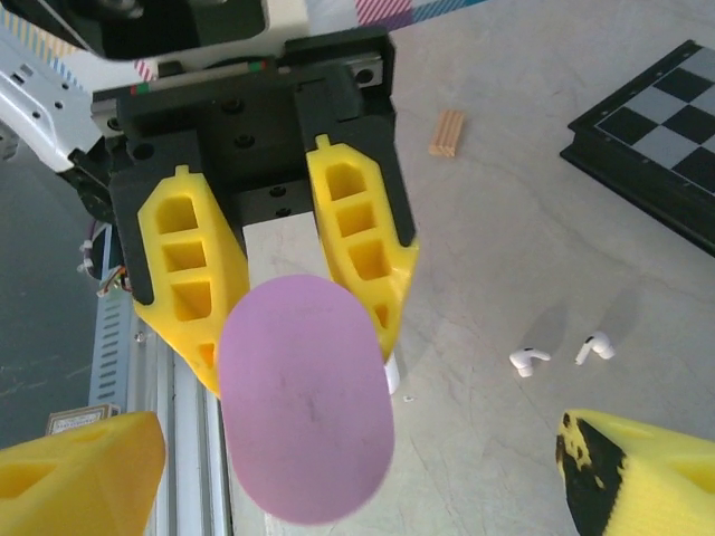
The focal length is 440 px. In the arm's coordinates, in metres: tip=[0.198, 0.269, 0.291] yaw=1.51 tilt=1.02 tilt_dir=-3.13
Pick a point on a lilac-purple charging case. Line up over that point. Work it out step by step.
Lilac-purple charging case: at (304, 395)
Going straight down, the gripper lands at: (365, 444)
Error right in the image ≈ -0.014 m
Error up in the image ≈ 0.010 m
Image right, in the arm's axes = (cos(yaw), sin(yaw)) = (cos(1.51), sin(1.51)) = (0.061, 0.998)
Image up, in the arm's axes = (-sin(yaw), cos(yaw)) = (-0.998, 0.061)
Move = error right × image right + error up × image up = -0.014 × (0.061, 0.998) + 0.010 × (-0.998, 0.061) = (-0.011, -0.013) m
New position = tip + move = (0.198, 0.269) + (-0.011, -0.013) = (0.187, 0.256) m
Distance to move = √((-0.011)² + (-0.013)²) = 0.017 m
Lined up to begin with (within 0.02 m)? 0.017 < 0.02, so yes
